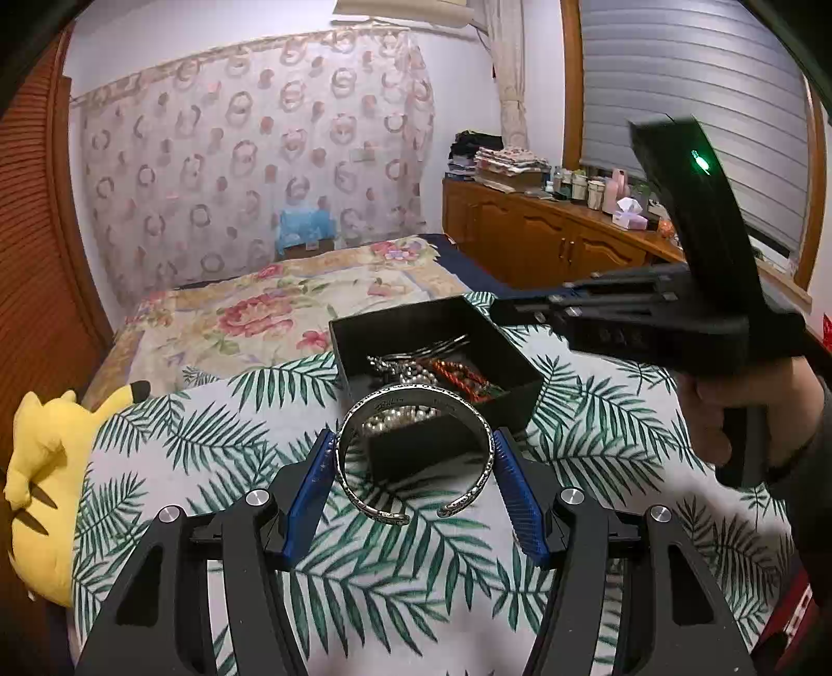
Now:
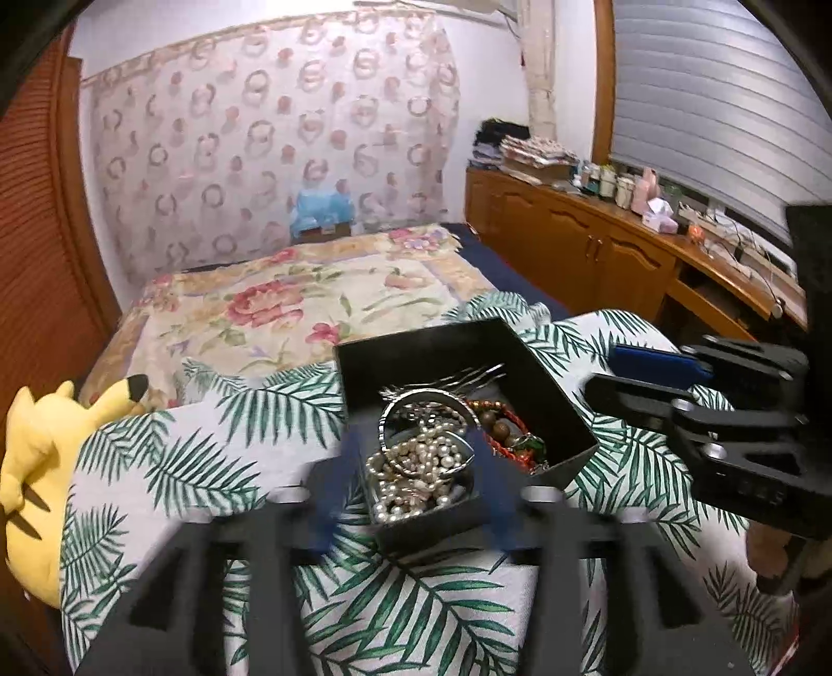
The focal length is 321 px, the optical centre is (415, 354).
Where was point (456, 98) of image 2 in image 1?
[431, 112]
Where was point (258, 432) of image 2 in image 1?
[266, 399]
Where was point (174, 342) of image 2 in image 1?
[171, 354]
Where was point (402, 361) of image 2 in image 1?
[384, 334]
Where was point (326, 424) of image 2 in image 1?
[323, 390]
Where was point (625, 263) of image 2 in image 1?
[597, 262]
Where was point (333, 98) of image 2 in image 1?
[313, 117]
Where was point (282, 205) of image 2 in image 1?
[266, 222]
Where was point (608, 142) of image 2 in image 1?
[578, 147]
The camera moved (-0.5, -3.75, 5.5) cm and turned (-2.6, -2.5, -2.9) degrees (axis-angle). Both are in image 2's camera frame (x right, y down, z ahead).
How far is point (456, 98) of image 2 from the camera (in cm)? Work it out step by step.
In image 1: (431, 112)
Lens distortion: too large to triangulate
Depth: about 155.7 cm
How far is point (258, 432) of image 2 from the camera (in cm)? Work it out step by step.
In image 1: (266, 399)
Lens distortion: too large to triangulate
Depth: about 22.2 cm
